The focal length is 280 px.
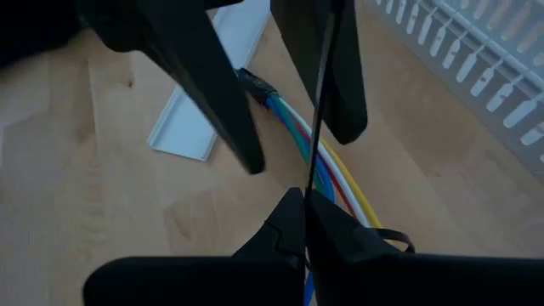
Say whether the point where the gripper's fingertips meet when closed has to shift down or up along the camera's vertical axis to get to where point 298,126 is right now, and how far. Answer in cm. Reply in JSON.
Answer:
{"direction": "up", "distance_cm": 3.9}

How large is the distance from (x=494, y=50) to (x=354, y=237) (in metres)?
0.176

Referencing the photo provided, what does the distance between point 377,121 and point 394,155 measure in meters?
0.029

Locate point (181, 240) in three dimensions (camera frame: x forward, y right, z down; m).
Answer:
(0.181, -0.061, 0.057)

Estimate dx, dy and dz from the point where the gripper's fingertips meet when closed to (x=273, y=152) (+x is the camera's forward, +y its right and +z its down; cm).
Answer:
(9.2, -1.1, -2.0)

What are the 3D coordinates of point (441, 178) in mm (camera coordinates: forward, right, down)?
(174, 107, 16)

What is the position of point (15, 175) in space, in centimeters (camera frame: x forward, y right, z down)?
(22.7, -21.4, 1.8)

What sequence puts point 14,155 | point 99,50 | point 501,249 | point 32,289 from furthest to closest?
point 99,50
point 14,155
point 32,289
point 501,249

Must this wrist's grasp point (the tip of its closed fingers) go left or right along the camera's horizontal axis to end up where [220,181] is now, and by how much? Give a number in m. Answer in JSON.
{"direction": "left", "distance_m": 0.048}

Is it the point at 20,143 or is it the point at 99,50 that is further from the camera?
the point at 99,50

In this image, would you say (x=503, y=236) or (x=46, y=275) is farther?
(x=46, y=275)

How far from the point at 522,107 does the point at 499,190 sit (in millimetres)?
53

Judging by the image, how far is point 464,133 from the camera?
7.30 inches

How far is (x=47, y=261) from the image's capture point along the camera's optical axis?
189mm

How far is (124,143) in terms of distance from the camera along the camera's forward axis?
0.225 meters

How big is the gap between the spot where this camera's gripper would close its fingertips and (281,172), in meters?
0.084

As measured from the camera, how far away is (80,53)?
286 millimetres

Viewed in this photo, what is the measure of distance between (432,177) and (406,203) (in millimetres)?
25

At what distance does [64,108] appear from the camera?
25.4 centimetres

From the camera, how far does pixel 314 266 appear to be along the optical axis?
8.5 centimetres

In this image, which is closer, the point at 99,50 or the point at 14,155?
the point at 14,155

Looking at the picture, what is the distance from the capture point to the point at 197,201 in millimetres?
193

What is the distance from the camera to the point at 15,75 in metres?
0.286

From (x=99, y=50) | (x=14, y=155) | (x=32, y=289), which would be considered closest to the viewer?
(x=32, y=289)

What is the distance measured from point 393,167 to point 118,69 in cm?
26.2

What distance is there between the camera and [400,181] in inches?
6.99

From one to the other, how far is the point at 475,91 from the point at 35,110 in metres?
0.375
